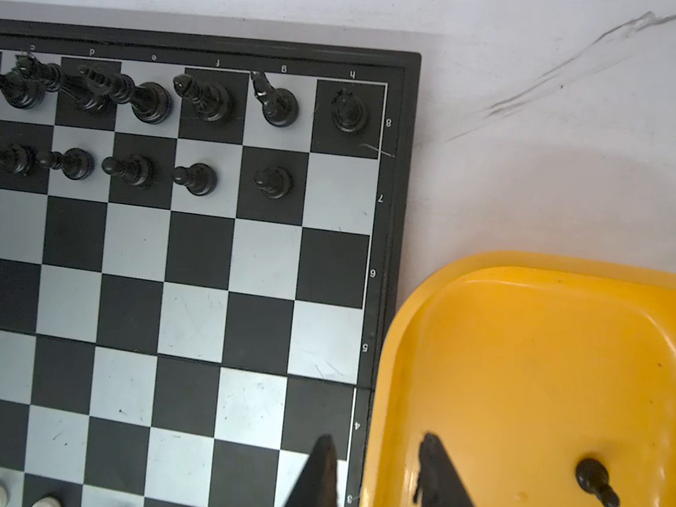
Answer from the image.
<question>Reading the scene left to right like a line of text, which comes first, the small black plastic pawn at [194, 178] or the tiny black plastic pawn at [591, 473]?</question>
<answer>The small black plastic pawn</answer>
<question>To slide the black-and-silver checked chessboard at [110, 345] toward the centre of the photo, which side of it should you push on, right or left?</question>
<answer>Left</answer>
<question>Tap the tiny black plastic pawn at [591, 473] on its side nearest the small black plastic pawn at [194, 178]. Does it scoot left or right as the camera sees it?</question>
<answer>Right</answer>
